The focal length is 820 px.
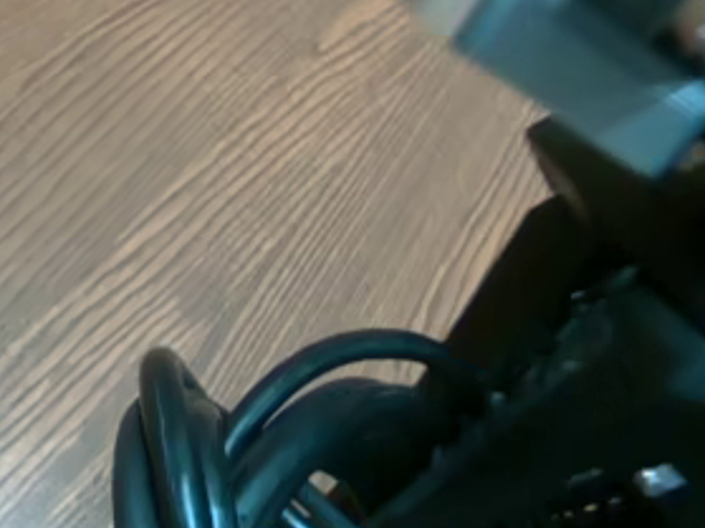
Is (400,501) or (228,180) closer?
(400,501)

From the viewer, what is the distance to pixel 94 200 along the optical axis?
1.506ft

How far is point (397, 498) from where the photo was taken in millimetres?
143

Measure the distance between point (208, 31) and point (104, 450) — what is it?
1.145 feet

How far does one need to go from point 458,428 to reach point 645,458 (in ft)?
0.095

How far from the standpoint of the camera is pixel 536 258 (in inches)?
5.60

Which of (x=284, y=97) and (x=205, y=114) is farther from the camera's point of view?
(x=284, y=97)

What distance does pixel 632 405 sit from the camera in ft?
0.395

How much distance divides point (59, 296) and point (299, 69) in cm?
29.0

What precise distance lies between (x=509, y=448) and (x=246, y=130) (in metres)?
0.449

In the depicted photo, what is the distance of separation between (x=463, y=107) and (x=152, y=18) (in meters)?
0.256

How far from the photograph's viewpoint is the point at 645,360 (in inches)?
4.69

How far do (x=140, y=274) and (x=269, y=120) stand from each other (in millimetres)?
175

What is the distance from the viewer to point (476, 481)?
0.137 metres

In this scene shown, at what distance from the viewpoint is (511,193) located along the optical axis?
0.639 m

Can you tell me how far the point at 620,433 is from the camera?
0.124 metres

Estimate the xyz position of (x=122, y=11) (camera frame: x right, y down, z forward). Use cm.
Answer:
(-16.5, -18.2, 57.6)

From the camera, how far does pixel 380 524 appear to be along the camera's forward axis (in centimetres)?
14.3

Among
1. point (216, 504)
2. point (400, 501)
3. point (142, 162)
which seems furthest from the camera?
point (142, 162)

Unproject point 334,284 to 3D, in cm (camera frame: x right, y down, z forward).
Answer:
(-1.2, 1.2, 50.2)

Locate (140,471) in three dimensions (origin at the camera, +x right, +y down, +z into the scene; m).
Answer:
(-0.024, 0.023, 0.088)

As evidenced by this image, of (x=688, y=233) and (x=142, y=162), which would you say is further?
(x=142, y=162)

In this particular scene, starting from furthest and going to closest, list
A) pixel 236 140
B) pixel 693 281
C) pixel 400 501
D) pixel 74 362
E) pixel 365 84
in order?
pixel 365 84, pixel 236 140, pixel 74 362, pixel 400 501, pixel 693 281
